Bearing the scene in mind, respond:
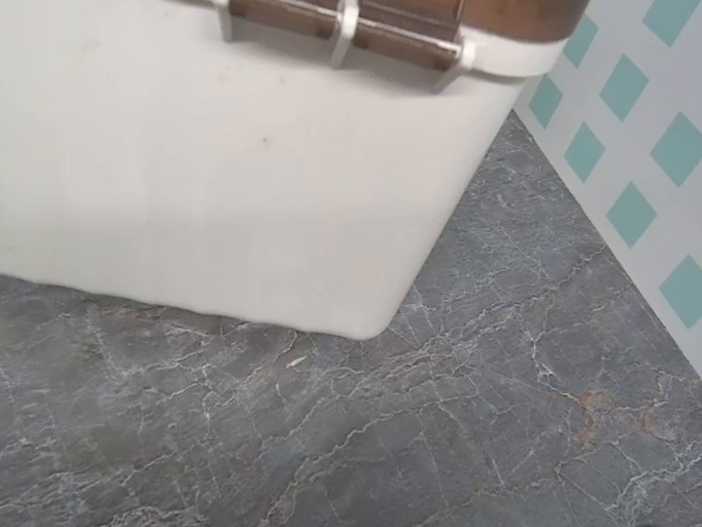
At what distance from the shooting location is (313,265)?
0.192 meters

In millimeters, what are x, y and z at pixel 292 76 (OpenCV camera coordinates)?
(-15, -43, 138)

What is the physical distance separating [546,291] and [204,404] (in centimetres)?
17.6

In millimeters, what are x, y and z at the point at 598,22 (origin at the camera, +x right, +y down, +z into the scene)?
(169, -153, 385)

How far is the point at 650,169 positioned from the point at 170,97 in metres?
0.311

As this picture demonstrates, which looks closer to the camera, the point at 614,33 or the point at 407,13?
the point at 407,13

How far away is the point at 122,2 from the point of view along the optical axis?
0.413 feet

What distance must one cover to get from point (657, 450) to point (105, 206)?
0.234 meters

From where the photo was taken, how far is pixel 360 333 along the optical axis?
223 mm

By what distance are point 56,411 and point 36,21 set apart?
0.116 meters

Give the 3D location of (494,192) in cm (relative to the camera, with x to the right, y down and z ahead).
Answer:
(8.3, -3.9, 32.8)

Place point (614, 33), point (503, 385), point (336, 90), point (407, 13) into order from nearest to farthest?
point (407, 13) < point (336, 90) < point (503, 385) < point (614, 33)

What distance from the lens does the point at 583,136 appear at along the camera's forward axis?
0.403m

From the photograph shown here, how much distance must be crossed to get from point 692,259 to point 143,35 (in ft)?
1.042

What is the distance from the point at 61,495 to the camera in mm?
168

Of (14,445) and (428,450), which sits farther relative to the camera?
(428,450)

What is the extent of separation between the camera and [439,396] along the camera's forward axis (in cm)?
22.7

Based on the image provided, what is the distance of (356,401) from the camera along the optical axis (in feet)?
0.709

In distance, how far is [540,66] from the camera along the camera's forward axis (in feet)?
0.442

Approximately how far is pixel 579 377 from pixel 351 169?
0.509 ft

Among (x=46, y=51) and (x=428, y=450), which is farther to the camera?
(x=428, y=450)

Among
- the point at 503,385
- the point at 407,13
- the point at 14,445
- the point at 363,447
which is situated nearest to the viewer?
the point at 407,13

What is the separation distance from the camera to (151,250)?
189 mm
